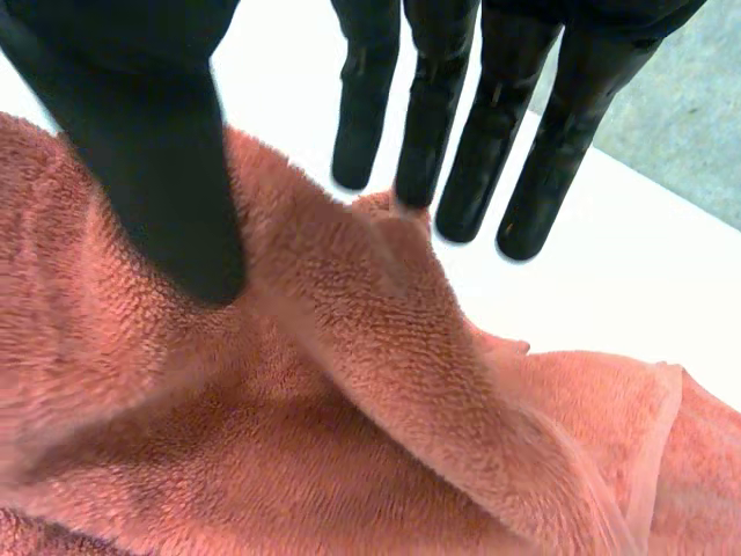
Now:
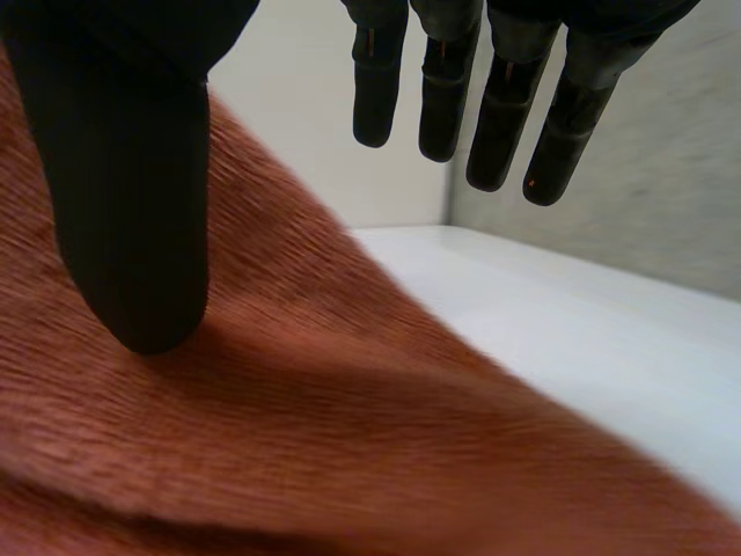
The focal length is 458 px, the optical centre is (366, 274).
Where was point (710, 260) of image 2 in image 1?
[733, 193]
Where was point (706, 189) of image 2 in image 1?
out of view
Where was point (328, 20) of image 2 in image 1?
out of view
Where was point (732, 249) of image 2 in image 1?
out of view
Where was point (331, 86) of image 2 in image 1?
out of view
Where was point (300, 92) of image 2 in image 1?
out of view
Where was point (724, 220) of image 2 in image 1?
out of view
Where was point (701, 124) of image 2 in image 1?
out of view
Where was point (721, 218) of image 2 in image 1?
out of view
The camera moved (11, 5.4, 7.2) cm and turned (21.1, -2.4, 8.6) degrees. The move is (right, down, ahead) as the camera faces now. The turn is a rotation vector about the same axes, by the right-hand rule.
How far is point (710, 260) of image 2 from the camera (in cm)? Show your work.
Match in image 1: (733, 193)
Lens distortion: small
With the camera's turn undone = (733, 193) rotated by (-21.1, 2.4, -8.6) degrees = (754, 306)
Shift in y = 306 - 260 = 46 px
Pixels from centre = 306 - 274 = 32 px
Depth = (focal length * move down - pixels from centre * move ahead) / shift = (458 * 5.4 - 32 * 7.2) / 46 = (2473.2 - 230.4) / 46 = 2242.8 / 46 = 48.8 cm
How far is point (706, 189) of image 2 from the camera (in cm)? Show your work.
Match in image 1: out of view, so can't triangulate
Depth: about 48.6 cm
